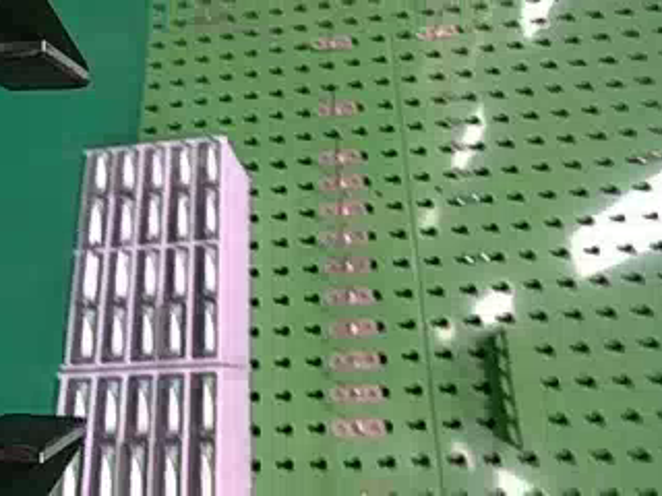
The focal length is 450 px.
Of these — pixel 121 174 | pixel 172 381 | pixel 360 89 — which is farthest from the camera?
pixel 360 89

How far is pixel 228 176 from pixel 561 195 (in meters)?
0.55

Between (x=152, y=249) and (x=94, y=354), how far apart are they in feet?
0.52

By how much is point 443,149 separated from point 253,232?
36.8 cm

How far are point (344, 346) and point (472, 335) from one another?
198mm

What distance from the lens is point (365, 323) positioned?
71.6 centimetres

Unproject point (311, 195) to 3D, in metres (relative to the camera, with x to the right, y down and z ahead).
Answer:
(-0.036, -0.093, 0.790)

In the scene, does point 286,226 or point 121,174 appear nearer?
point 121,174

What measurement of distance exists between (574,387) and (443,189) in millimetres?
364

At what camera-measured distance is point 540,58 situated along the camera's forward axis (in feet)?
2.75

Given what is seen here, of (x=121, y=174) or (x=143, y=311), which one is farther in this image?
(x=121, y=174)

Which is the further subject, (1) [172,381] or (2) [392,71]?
(2) [392,71]

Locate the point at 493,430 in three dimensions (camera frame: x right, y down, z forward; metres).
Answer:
(0.236, 0.268, 0.662)

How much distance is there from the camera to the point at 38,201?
556 mm

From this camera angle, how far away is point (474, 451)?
655 mm

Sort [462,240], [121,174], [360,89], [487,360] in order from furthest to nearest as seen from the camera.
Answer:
[360,89]
[462,240]
[487,360]
[121,174]

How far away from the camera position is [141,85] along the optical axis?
2.887 feet

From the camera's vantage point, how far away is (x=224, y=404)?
560 mm

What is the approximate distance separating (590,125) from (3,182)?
89.4cm

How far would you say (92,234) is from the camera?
617 millimetres

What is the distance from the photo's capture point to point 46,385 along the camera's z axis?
0.54 meters

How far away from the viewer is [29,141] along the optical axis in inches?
21.56

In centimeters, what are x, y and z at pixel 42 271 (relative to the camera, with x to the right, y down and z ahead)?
(-37.5, 3.1, 55.4)
